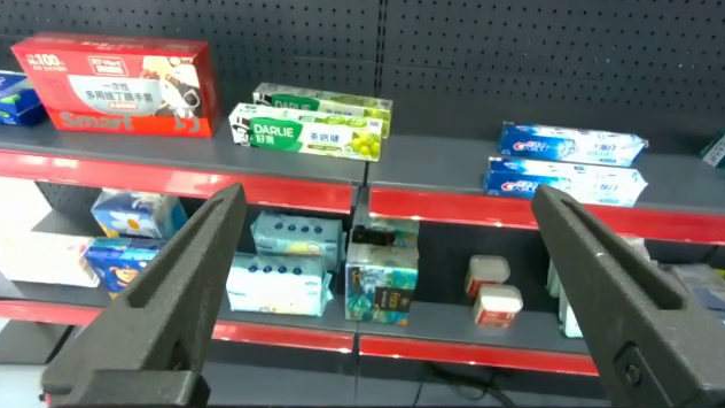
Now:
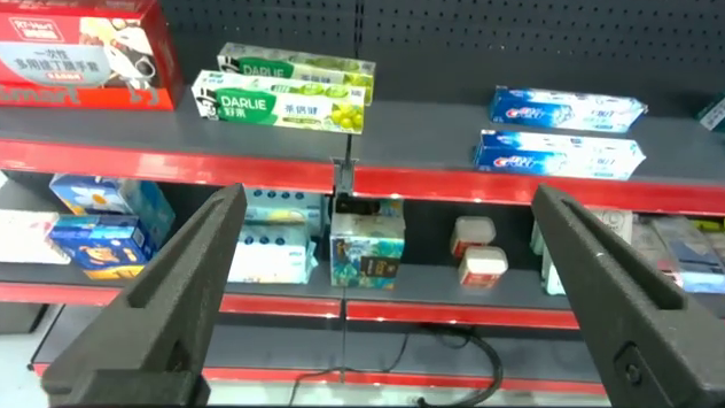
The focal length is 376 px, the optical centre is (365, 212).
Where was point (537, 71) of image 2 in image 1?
[543, 114]
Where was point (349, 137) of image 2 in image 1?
[366, 164]
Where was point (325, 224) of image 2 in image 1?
[341, 260]
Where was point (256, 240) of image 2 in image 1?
[274, 269]
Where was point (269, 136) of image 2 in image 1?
[294, 160]
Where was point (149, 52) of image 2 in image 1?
[197, 85]
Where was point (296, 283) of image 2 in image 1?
[311, 315]
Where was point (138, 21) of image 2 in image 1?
[191, 59]
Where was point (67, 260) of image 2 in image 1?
[95, 282]
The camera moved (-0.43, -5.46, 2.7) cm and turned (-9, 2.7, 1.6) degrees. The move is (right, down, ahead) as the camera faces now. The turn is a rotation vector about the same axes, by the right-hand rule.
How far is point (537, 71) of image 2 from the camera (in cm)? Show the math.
Match in image 1: (543, 114)
Lens distortion: small
Without the rotation = (543, 114) rotated by (9, -2.7, -1.6) degrees = (527, 46)
Disparity in y = 46 - 71 = -25 px
Pixels from centre = 46 - 212 = -166 px
Depth = (focal length * move down - pixels from centre * move ahead) / disparity = (376 * (-5.46) - (-166) * 2.7) / (-25) = (-2052.96 - (-448.2)) / (-25) = -1604.76 / (-25) = 64.2 cm
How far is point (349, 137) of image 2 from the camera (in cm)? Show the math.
Match in image 1: (366, 164)
Lens distortion: small
Without the rotation = (366, 164) rotated by (9, -2.7, -1.6) degrees = (346, 102)
Disparity in y = 102 - 137 = -35 px
Pixels from centre = 102 - 212 = -110 px
Depth = (focal length * move down - pixels from centre * move ahead) / disparity = (376 * (-5.46) - (-110) * 2.7) / (-35) = (-2052.96 - (-297)) / (-35) = -1755.96 / (-35) = 50.2 cm
